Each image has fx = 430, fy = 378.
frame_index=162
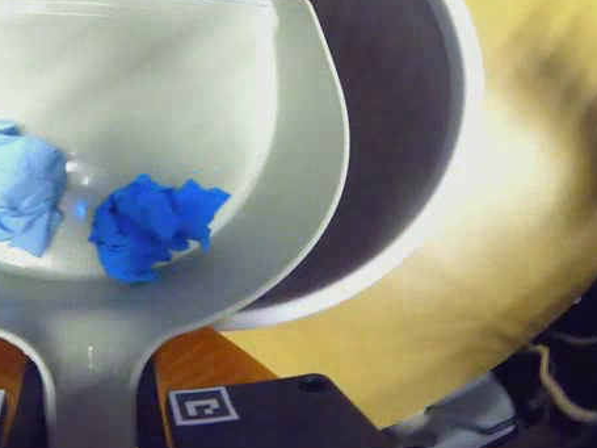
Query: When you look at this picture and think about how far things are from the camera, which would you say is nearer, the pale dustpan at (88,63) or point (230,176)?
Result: the pale dustpan at (88,63)
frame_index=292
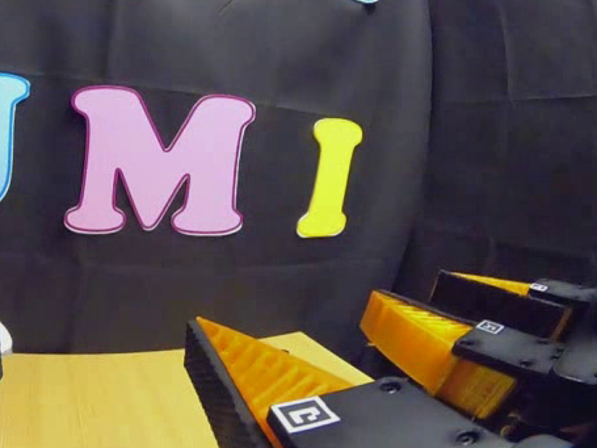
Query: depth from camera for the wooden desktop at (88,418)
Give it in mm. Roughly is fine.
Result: 484 millimeters, roughly.
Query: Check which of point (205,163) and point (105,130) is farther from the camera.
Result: Point (205,163), by depth.
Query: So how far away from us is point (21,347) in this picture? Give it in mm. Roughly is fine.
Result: I'd say 570 millimeters.
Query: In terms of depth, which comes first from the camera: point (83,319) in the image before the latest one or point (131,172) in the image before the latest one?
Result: point (83,319) in the image before the latest one
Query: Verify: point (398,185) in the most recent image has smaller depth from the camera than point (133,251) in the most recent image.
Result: No.
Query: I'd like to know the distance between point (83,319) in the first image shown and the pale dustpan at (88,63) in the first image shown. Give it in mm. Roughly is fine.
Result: Roughly 103 millimeters in a straight line.
